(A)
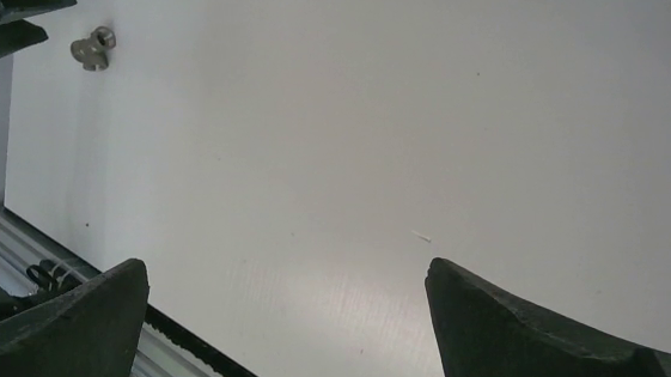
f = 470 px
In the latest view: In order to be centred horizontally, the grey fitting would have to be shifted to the right.
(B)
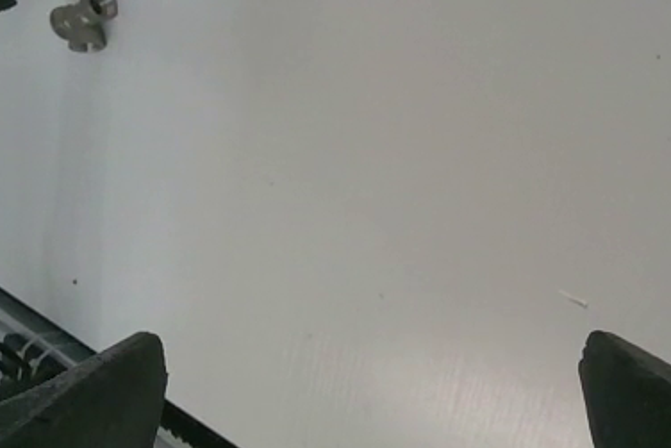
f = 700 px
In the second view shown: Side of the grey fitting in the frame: left.
